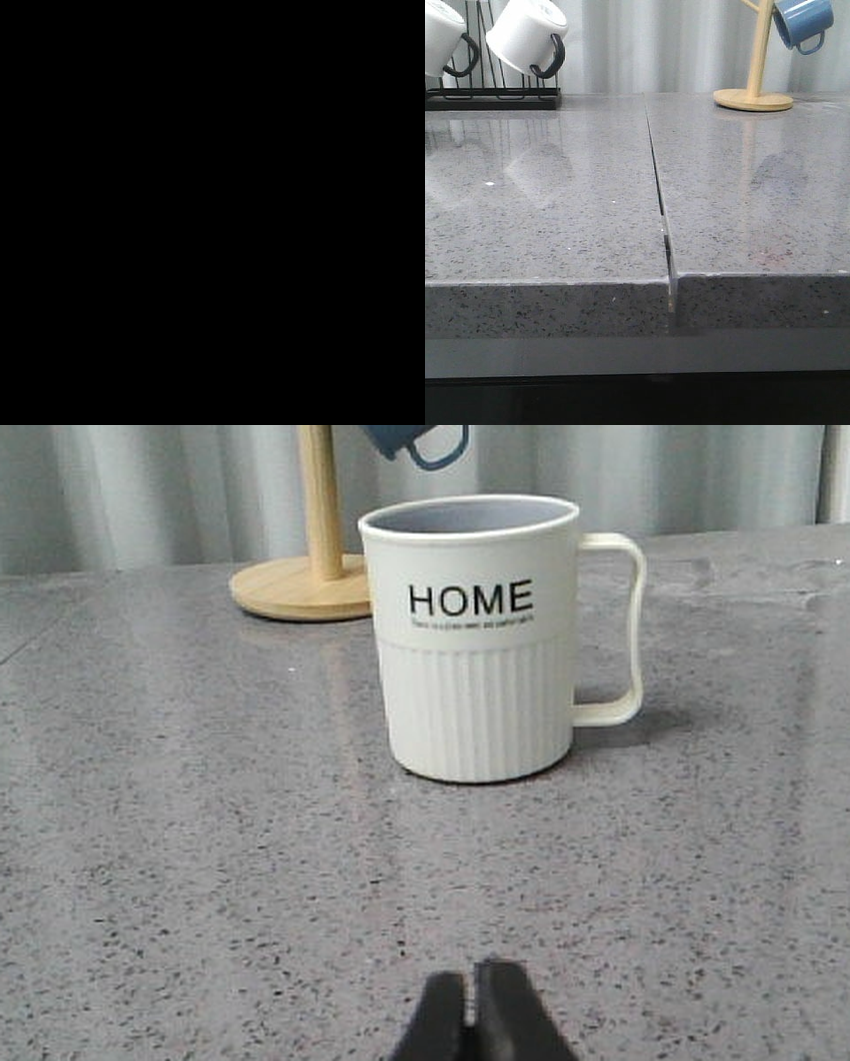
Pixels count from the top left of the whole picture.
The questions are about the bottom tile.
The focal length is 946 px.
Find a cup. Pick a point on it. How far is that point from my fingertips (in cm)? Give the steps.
Where the fingertips would meet: at (487, 1041), depth ≈ 11.7 cm
Cup: at (475, 638), depth ≈ 32.8 cm
Forward = object depth - fingertip depth = 32.8 - 11.7 = 21.1 cm
Right of the fingertips ≈ -0.3 cm
Down from the fingertips ≈ -8.2 cm
Straight-line distance = √(forward² + right² + down²) = √(21.1² + (-0.3)² + (-8.2)²) = 22.6 cm
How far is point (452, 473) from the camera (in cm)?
73.5
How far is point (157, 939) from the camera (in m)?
0.277
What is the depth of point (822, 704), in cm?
41.3
